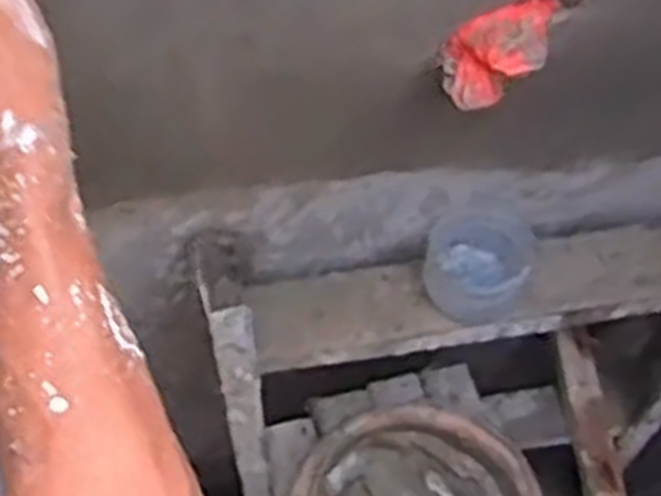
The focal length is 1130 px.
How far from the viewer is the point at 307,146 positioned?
0.823 metres

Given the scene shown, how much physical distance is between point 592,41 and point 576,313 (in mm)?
379

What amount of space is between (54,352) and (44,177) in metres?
0.074

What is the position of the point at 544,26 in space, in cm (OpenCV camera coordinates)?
(12.4, -13.0, 68.2)

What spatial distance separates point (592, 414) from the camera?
1.403 m

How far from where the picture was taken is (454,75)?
70.6 cm

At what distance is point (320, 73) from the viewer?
0.709 meters

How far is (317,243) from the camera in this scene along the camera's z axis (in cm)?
101.7

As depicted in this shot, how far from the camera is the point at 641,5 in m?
0.698

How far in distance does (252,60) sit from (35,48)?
8.24 inches

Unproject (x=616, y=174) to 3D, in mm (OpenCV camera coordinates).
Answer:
(246, -64, 1014)

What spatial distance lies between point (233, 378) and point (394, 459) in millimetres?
274

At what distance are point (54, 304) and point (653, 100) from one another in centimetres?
55.4

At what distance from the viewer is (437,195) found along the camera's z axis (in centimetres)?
98.7

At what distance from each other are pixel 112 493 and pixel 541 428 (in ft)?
3.536

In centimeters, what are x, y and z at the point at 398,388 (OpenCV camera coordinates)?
(7.8, 16.6, 135.5)

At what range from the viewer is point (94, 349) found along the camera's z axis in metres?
0.438

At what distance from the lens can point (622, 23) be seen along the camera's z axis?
0.714 m
